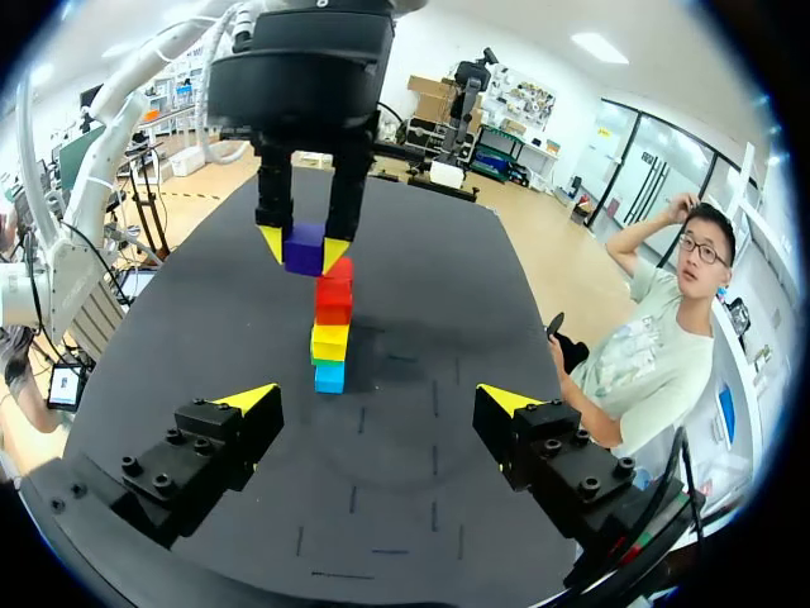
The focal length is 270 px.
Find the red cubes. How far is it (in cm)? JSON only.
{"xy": [334, 294], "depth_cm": 22.3}
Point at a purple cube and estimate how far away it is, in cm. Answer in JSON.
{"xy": [304, 248], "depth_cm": 19.3}
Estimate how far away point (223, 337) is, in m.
0.29
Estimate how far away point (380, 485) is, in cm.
21.6
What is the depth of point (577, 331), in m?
1.52
